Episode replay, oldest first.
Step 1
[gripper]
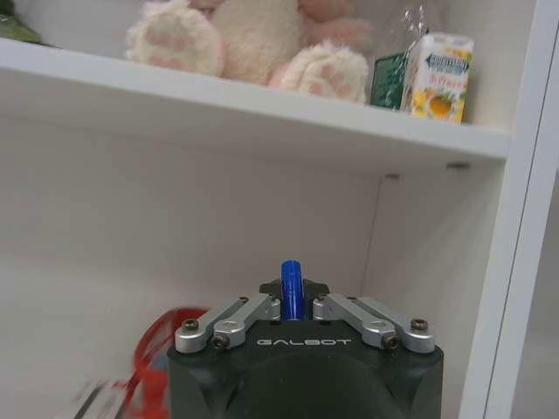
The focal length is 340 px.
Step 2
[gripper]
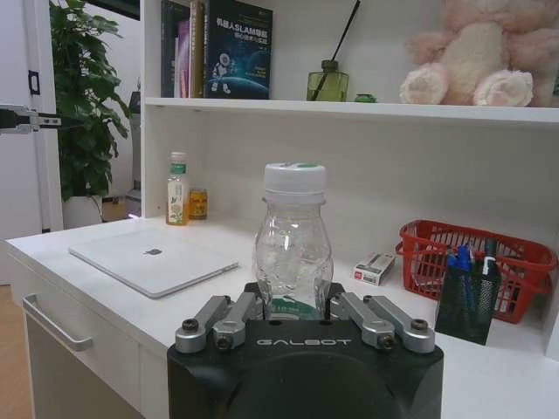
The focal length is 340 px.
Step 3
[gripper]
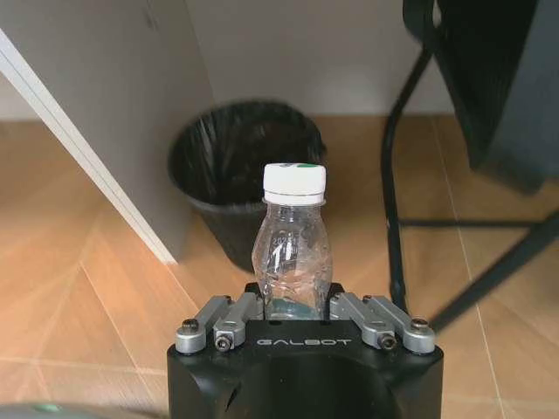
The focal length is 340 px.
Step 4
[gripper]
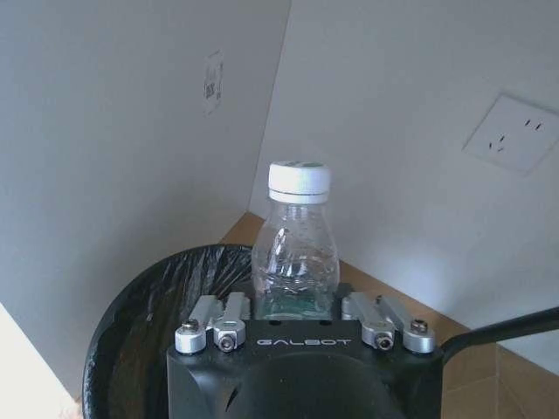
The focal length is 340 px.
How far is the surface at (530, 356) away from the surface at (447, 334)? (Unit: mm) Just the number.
175
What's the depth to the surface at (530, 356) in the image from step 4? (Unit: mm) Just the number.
703
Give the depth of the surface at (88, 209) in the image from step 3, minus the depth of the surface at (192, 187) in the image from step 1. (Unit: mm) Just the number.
395
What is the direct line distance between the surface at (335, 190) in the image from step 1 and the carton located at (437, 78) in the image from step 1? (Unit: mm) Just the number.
217
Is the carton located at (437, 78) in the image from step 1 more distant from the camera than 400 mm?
no
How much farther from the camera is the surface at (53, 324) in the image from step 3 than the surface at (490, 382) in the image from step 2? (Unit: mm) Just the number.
258
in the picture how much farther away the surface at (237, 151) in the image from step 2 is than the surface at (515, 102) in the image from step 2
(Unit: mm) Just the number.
574
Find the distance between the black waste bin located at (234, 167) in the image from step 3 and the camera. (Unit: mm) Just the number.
706
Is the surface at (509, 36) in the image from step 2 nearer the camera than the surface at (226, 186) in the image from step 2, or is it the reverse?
surface at (509, 36) in the image from step 2
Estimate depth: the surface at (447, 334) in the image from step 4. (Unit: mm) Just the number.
706
